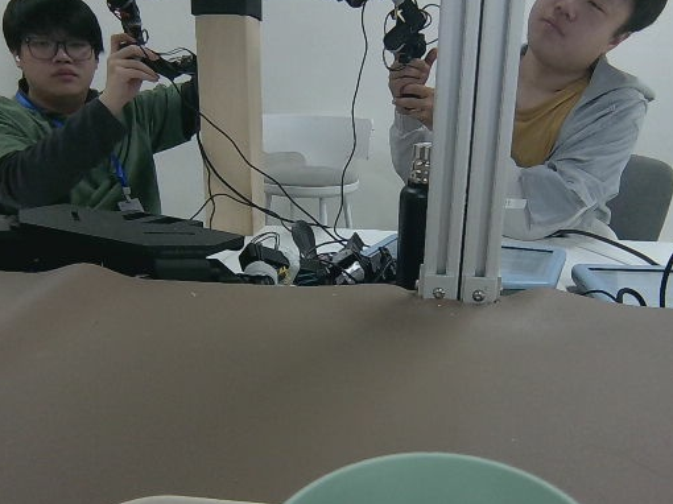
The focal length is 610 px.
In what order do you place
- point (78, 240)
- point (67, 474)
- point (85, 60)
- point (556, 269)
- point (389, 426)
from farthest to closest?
point (85, 60)
point (556, 269)
point (78, 240)
point (389, 426)
point (67, 474)

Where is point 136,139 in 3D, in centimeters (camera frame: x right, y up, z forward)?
(-46.7, 26.3, 146.5)

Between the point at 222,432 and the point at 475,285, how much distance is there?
0.263 m

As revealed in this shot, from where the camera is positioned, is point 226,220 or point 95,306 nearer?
point 95,306

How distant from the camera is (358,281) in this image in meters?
0.789

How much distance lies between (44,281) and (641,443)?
1.613ft

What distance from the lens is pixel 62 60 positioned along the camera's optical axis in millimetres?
1454

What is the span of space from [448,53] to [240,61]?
72.4 centimetres

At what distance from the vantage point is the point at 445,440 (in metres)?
0.322

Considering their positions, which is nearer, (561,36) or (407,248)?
(407,248)

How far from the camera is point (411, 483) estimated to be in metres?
0.183

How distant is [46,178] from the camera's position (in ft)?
4.048

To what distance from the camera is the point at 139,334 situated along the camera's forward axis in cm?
45.6

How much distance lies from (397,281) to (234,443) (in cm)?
37.6

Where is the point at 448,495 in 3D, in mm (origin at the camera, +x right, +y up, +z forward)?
(34, -74, 183)

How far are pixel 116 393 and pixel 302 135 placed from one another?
6.728 ft

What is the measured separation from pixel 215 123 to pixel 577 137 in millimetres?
661

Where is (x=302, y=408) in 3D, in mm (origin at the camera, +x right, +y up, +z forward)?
(-20, -91, 354)

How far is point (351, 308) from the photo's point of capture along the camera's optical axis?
50.9 cm

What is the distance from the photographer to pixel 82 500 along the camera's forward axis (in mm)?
275

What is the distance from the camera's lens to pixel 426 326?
0.472 m

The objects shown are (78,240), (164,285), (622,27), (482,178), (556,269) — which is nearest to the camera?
(482,178)
